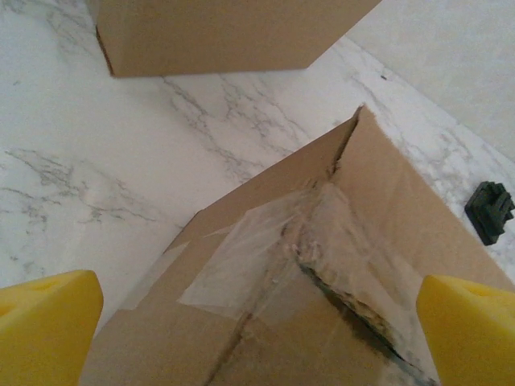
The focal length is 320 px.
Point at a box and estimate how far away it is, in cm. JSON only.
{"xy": [150, 38], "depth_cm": 21.8}
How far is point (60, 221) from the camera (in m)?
0.20
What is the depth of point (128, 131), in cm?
24.1
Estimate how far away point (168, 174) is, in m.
0.25
